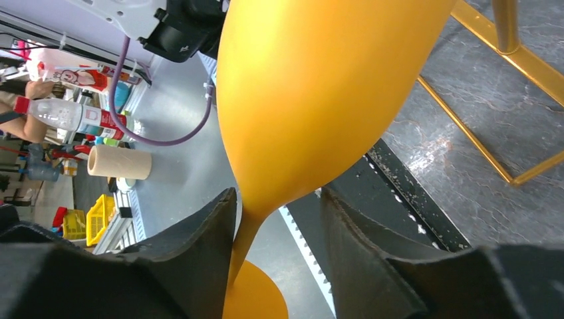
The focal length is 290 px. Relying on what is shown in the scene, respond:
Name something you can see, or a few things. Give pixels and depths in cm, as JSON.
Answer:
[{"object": "stem", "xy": [245, 242], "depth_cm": 13.6}]

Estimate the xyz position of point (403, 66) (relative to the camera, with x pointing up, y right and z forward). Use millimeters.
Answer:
(31, 40, 92)

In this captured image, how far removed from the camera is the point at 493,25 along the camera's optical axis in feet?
0.641

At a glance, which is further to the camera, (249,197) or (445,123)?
(445,123)

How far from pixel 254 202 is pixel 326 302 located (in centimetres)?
22.9

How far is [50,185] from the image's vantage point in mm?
4172

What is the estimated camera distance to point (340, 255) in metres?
0.093

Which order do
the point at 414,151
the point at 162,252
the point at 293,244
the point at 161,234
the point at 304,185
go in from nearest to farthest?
the point at 162,252 → the point at 161,234 → the point at 304,185 → the point at 414,151 → the point at 293,244

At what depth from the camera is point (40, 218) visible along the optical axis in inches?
144.67

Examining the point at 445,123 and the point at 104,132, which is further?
the point at 104,132

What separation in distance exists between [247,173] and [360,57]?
0.061 metres

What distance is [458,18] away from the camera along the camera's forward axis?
0.209 metres

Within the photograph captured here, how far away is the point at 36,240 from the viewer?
0.126 meters

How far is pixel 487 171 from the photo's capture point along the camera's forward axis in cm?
22.6

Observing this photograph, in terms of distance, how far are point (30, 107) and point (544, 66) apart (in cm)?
75.6

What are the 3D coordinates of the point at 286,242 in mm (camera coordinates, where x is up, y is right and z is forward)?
(-98, 8, 346)

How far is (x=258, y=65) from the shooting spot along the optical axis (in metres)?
0.097

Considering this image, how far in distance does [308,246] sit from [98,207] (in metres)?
2.959
